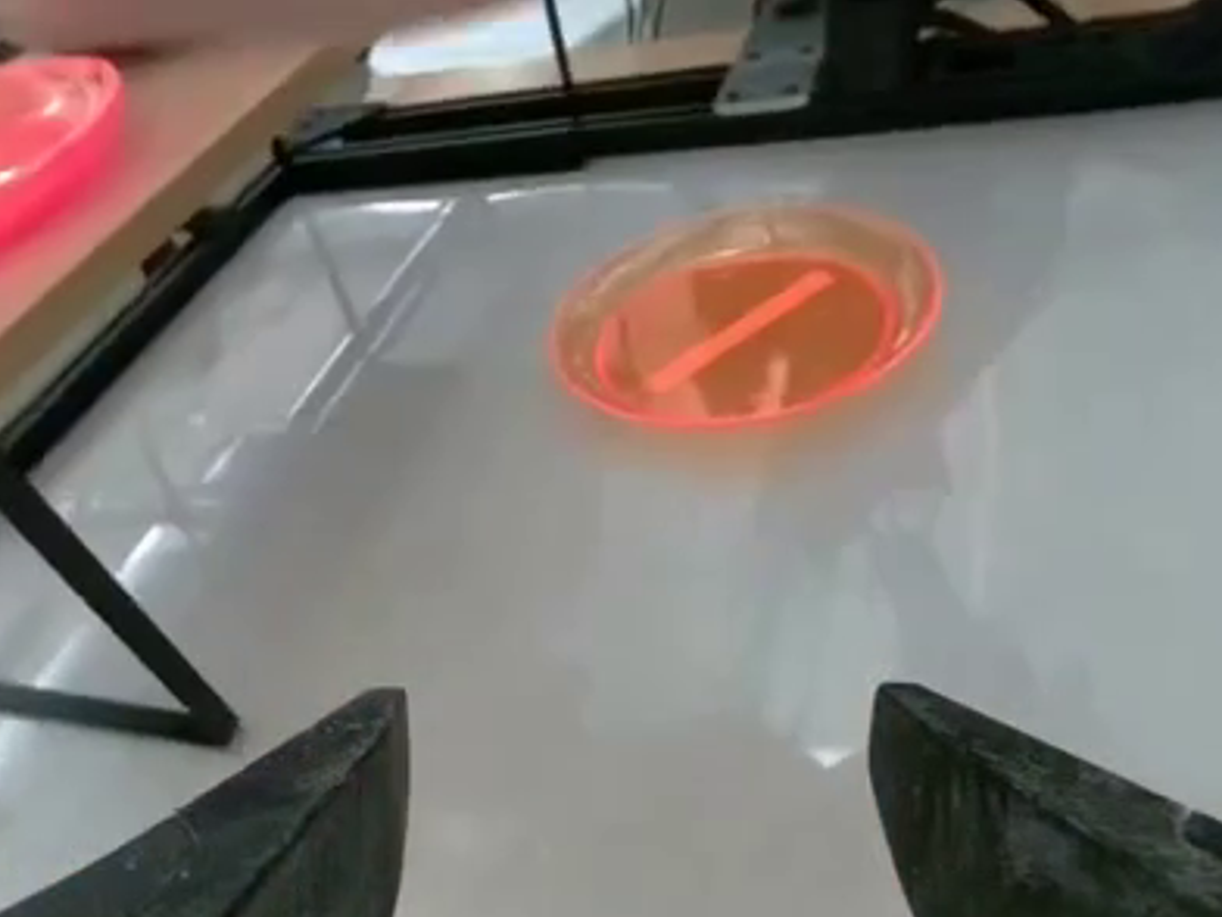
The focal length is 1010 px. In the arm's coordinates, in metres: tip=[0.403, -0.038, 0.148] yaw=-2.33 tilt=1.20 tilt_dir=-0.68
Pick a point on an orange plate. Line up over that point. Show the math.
Orange plate: pixel (746, 310)
Going straight down, the gripper lands: below the picture
Error right in the picture ≈ 0.048 m
Error up in the picture ≈ 0.330 m
Picture right, in the arm's axes = (cos(yaw), sin(yaw)) = (cos(-2.33), sin(-2.33)) = (-0.688, -0.725)
Picture up, in the arm's axes = (-sin(yaw), cos(yaw)) = (0.725, -0.688)
Move = error right * picture right + error up * picture up = 0.048 * (-0.688, -0.725) + 0.330 * (0.725, -0.688) = (0.206, -0.262) m
Goal = tip + move = (0.403, -0.038) + (0.206, -0.262) = (0.609, -0.300) m
Distance to move = sqrt(0.206^2 + (-0.262)^2) = 0.333 m
Lined up before moving (within 0.02 m)? 0.333 >= 0.02, so no
